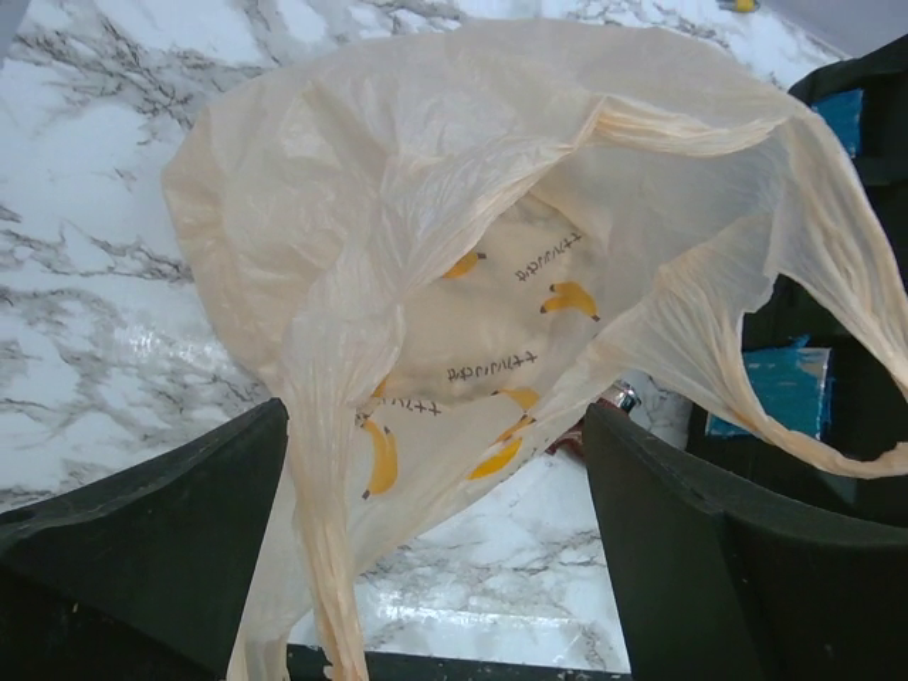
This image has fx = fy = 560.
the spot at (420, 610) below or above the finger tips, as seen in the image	below
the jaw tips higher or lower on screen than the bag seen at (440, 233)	lower
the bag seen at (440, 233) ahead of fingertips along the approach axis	8.4cm
